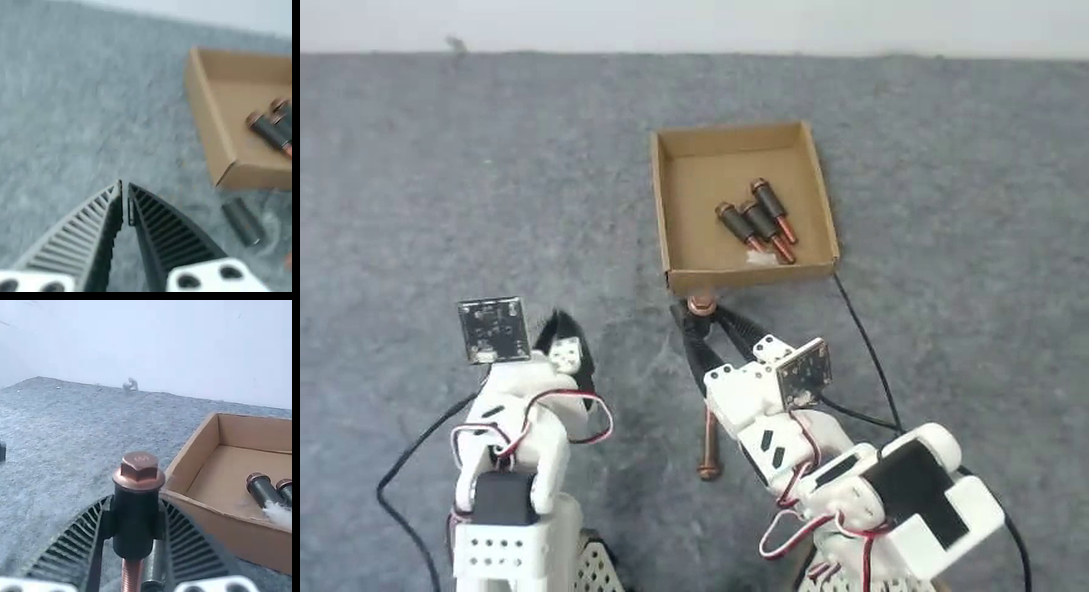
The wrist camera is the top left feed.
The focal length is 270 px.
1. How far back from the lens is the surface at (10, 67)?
10.3 in from the camera.
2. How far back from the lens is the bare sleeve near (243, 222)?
7.7 in from the camera.
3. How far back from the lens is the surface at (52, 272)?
3.0 in from the camera.
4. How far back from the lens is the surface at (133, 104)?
9.8 in from the camera.
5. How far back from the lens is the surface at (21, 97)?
9.6 in from the camera.
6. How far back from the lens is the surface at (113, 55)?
11.2 in from the camera.
